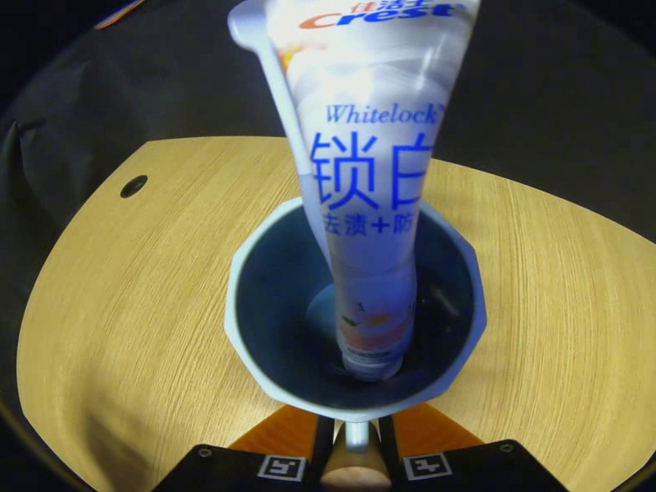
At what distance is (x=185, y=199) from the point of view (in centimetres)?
30.8

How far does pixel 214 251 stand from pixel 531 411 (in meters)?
0.34

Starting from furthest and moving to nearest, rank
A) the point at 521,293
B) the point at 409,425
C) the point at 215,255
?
the point at 215,255 > the point at 521,293 > the point at 409,425

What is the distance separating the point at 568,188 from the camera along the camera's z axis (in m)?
0.24

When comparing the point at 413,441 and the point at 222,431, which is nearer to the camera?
the point at 413,441

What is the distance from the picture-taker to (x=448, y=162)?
29.6 centimetres

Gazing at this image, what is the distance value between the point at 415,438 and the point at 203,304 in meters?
0.21

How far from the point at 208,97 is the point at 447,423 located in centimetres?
44.6

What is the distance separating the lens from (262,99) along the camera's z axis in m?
0.29

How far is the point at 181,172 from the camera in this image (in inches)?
13.56

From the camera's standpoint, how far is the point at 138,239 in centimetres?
28.0

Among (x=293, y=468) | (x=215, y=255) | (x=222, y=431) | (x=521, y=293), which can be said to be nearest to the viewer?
(x=293, y=468)

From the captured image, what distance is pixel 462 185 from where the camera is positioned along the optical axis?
0.27 meters

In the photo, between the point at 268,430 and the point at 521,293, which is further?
the point at 521,293

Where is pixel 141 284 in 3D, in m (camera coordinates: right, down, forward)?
(-0.204, 0.041, 0.239)

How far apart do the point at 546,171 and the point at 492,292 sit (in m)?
0.20

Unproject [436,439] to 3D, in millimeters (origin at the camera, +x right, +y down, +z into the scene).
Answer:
(38, 79, 68)

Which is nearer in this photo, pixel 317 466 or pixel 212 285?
pixel 317 466

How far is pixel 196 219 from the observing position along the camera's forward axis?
0.930 ft

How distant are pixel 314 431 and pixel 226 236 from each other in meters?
0.23

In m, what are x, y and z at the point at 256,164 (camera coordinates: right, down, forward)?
(-0.094, -0.121, 0.327)

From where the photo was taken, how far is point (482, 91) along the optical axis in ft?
0.63

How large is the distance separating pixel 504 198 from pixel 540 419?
0.26m
